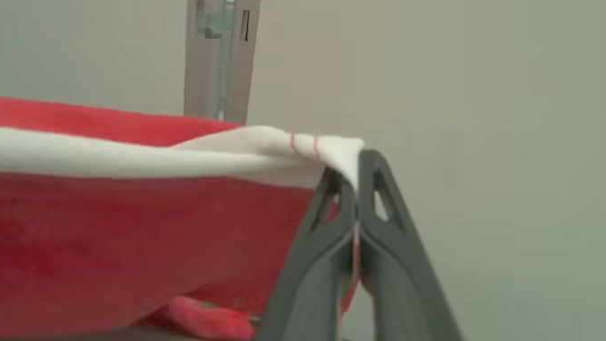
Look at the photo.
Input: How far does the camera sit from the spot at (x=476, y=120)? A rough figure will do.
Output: About 46 centimetres from the camera.
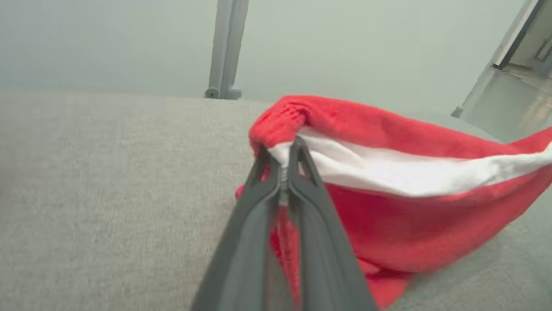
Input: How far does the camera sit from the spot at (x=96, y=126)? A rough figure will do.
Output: About 28 centimetres from the camera.
